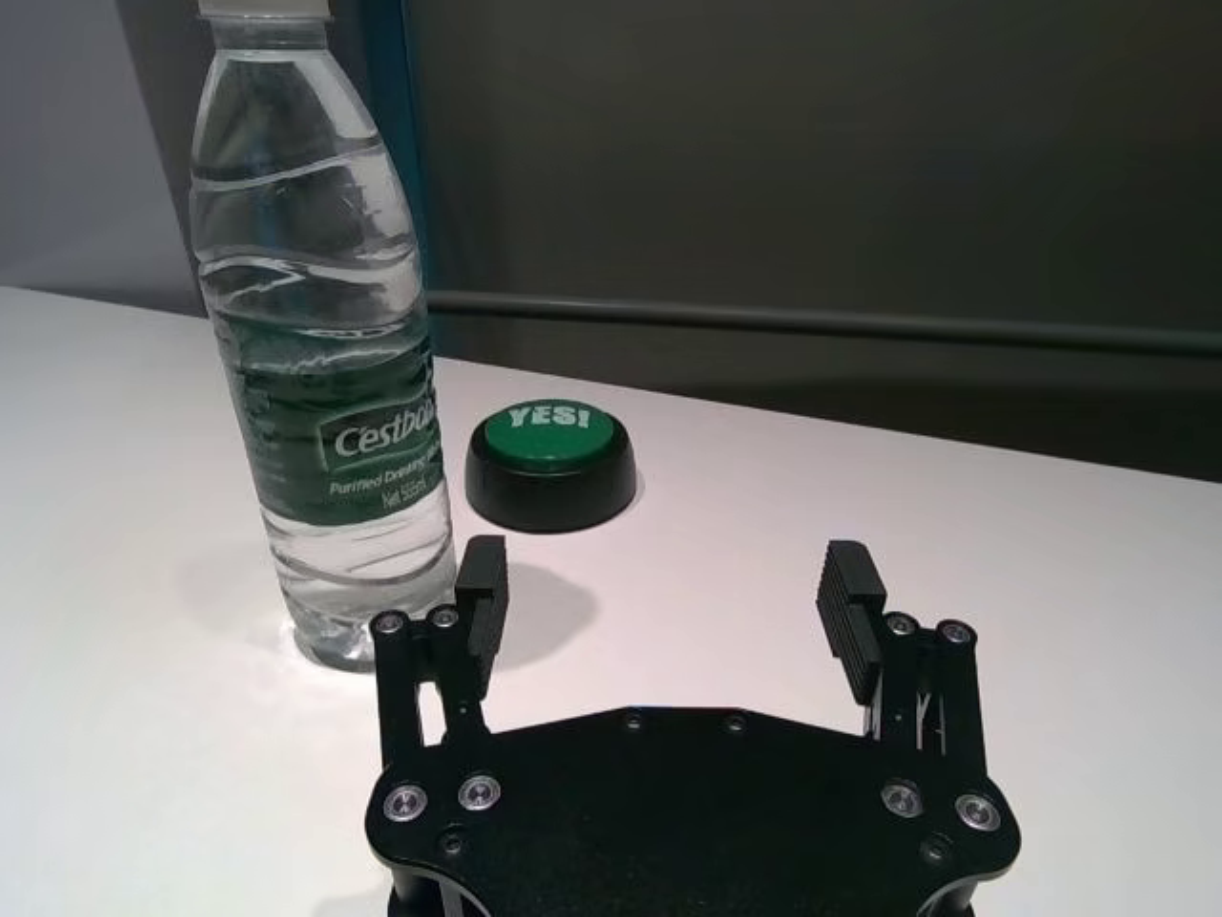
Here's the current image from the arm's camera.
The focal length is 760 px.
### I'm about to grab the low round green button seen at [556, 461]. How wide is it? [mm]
83 mm

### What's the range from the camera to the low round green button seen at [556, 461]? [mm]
344 mm

